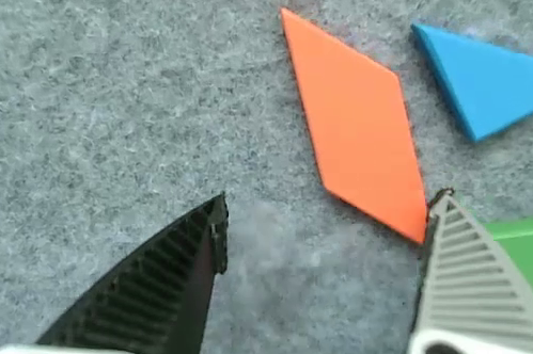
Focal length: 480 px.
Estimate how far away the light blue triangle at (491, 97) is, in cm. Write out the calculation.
True size ≈ 2.3 cm
Edge pixels: (479, 140), (505, 49)
Size in the image = sqrt((505 - 479)^2 + (140 - 49)^2) = 95 px
Depth = focal length * true size / size in the image = 480 * 2.3 / 95 = 11.6 cm
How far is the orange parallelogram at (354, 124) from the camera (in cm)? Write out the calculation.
True size ≈ 2.5 cm
Edge pixels: (310, 136), (407, 112)
Size in the image = sqrt((407 - 310)^2 + (136 - 112)^2) = 100 px
Depth = focal length * true size / size in the image = 480 * 2.5 / 100 = 12.0 cm
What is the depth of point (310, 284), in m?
0.142
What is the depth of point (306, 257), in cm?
14.1
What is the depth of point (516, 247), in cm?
12.5
